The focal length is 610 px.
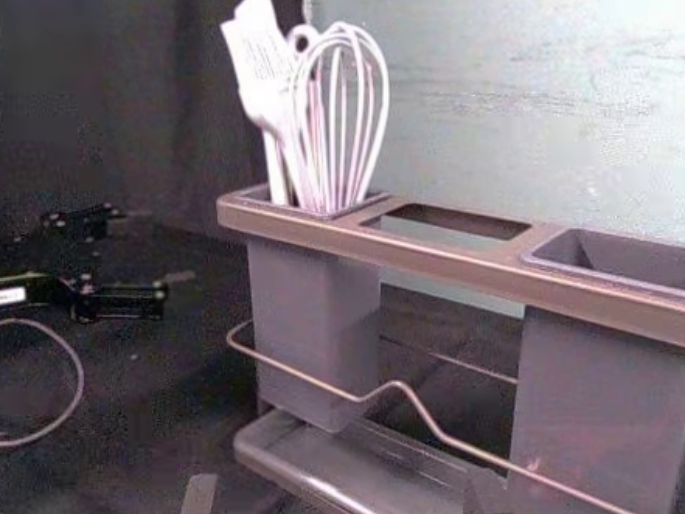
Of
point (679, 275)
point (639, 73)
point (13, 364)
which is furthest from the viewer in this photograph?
point (639, 73)

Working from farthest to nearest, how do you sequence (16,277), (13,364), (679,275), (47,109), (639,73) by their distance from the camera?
(47,109) > (639,73) > (13,364) > (16,277) > (679,275)

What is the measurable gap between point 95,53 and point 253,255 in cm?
59.5

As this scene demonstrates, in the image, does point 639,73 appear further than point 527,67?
No

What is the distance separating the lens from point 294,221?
0.913ft

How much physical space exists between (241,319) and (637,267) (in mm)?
357

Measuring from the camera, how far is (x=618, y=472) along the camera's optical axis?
0.739 ft

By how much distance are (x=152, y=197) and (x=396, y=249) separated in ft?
2.321

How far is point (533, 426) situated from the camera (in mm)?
244

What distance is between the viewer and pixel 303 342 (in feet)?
1.022

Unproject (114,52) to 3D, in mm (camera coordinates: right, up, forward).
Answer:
(-300, 270, 786)

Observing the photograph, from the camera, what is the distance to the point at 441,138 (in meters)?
0.855

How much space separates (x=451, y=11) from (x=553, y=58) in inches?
5.70

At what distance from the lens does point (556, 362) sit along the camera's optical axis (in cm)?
22.8

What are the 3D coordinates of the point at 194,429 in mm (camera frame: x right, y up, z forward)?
(-96, -112, 388)

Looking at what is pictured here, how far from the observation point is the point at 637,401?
21.3 cm

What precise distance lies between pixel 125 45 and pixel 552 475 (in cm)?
75.6

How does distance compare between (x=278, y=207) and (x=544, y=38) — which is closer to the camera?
(x=278, y=207)

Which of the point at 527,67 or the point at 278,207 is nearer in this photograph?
the point at 278,207

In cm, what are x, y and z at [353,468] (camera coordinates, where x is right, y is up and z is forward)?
(0.6, -12.1, 35.0)

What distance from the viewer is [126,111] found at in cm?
82.1

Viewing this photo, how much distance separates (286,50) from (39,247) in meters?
0.201

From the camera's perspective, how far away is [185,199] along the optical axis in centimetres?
91.4
